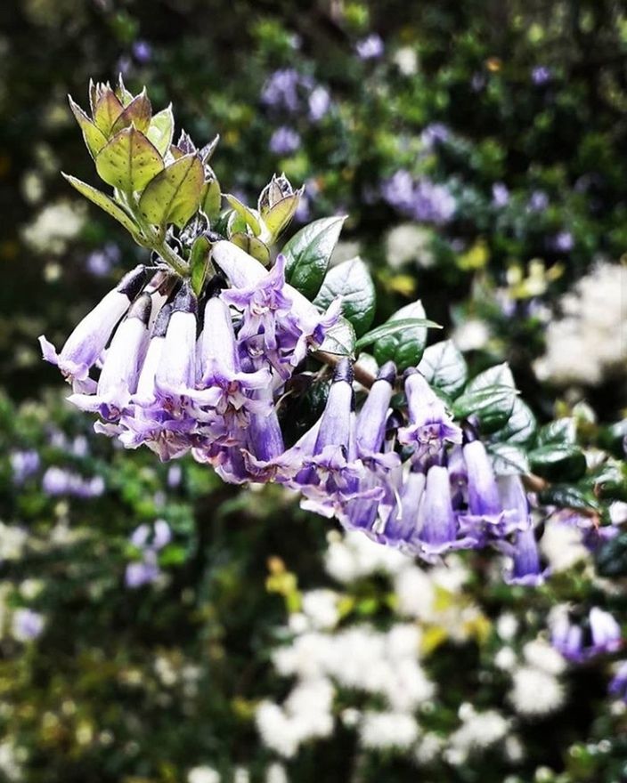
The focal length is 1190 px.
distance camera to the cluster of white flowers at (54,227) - 62.2 cm
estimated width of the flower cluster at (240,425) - 3.8 cm
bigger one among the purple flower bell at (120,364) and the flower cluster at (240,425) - The flower cluster
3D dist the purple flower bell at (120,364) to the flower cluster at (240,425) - 2.5 cm
